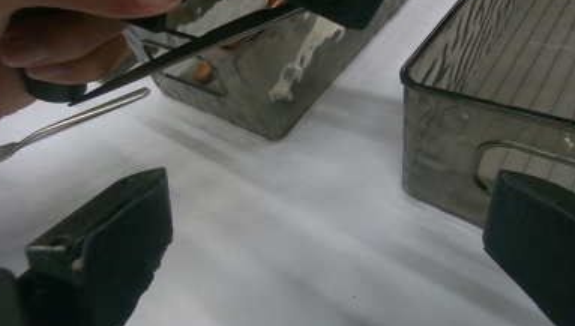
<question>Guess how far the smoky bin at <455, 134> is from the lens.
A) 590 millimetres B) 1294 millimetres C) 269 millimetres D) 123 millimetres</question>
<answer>D) 123 millimetres</answer>
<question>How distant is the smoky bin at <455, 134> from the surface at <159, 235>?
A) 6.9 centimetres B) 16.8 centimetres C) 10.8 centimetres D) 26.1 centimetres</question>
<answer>C) 10.8 centimetres</answer>
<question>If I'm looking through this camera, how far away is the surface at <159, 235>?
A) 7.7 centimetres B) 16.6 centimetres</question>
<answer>A) 7.7 centimetres</answer>
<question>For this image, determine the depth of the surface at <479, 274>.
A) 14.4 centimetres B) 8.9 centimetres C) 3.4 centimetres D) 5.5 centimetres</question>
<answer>A) 14.4 centimetres</answer>
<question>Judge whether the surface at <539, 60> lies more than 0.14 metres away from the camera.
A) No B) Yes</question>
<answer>B) Yes</answer>
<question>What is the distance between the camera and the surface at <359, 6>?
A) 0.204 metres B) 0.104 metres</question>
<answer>B) 0.104 metres</answer>
